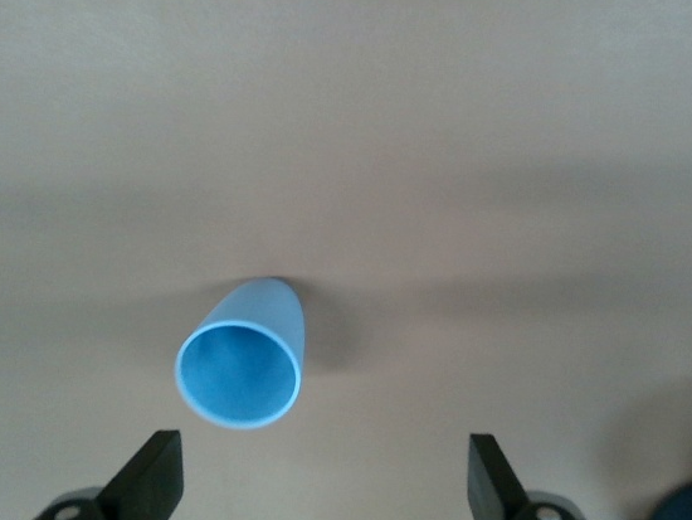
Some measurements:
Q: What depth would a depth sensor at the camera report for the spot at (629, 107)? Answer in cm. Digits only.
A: 34.1
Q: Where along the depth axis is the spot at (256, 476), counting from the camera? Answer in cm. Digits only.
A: 46.6
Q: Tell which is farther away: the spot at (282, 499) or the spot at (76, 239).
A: spot at (282, 499)
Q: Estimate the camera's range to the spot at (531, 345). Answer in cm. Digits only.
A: 40.8
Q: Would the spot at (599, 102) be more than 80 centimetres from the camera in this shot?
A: no
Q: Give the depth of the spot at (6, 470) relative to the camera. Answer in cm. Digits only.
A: 47.2
